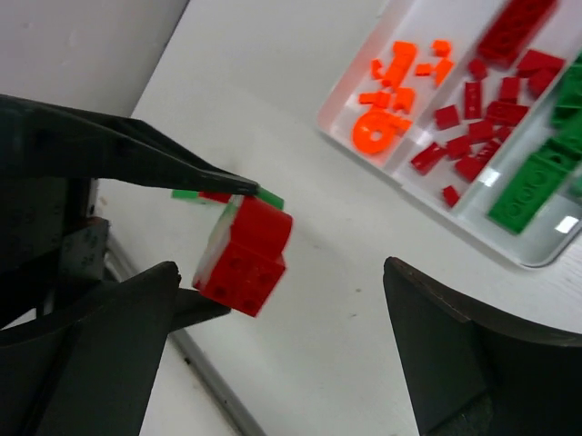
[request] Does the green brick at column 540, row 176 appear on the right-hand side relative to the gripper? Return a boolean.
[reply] true
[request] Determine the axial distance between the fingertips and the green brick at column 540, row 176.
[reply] 12.8 centimetres
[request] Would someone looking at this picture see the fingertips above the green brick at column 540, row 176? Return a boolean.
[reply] false
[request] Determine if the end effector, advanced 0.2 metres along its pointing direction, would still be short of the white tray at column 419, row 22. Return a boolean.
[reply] true
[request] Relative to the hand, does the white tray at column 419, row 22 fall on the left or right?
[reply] right
